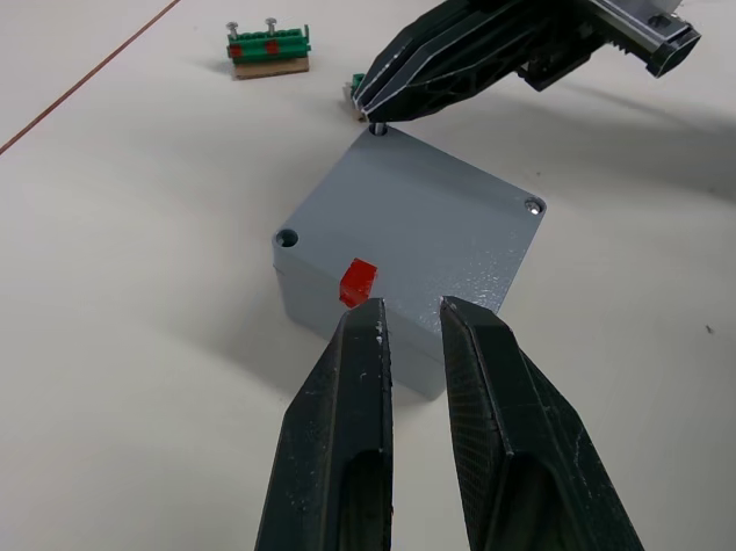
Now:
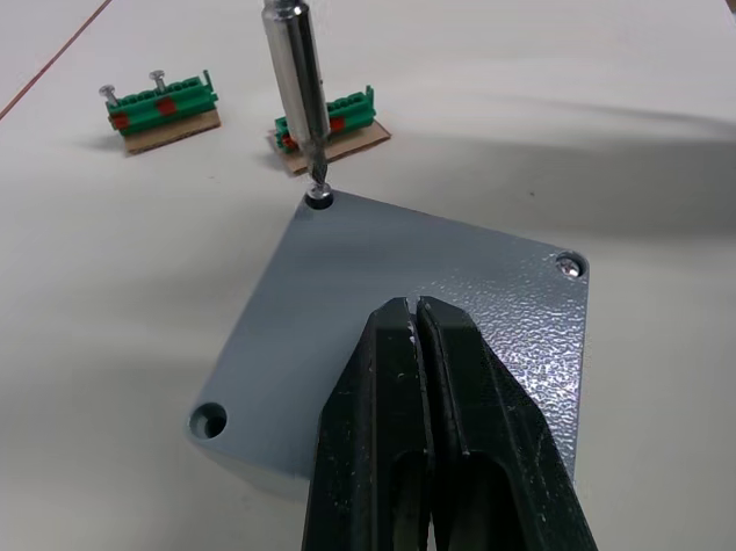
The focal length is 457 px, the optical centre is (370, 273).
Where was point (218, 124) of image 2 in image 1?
[307, 69]
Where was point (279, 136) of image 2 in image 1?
[353, 88]
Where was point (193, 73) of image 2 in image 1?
[297, 25]
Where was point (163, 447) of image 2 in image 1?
[233, 279]
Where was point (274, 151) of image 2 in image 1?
[346, 99]
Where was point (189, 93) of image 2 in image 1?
[291, 40]
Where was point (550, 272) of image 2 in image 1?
[519, 208]
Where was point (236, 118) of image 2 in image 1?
[321, 68]
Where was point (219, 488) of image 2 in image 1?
[266, 312]
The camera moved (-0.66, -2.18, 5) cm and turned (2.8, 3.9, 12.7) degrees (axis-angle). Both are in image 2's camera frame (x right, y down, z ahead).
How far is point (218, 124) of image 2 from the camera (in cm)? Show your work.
Match in image 1: (307, 69)
Lens distortion: small
Without the rotation = (307, 69) rotated by (-2.8, -3.9, -12.7) degrees = (236, 114)
Disparity in x = 236 − 218 = 18 px
Pixels from centre = 236 − 370 = -134 px
Depth = (focal length × move right − pixels from centre × move ahead) / disparity = (457 × (-0.66) − (-134) × 5) / 18 = (-301.62 − (-670)) / 18 = 368.38 / 18 = 20.5 cm
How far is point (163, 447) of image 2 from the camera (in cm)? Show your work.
Match in image 1: (233, 279)
Lens distortion: small
Without the rotation = (233, 279) rotated by (-2.8, -3.9, -12.7) degrees = (205, 336)
Disparity in y = 336 − 447 = -111 px
Pixels from centre = 336 − 273 = 63 px
Depth = (focal length × move down − pixels from centre × move ahead) / disparity = (457 × (-2.18) − 63 × 5) / (-111) = (-996.26 − 315) / (-111) = -1311.26 / (-111) = 11.8 cm
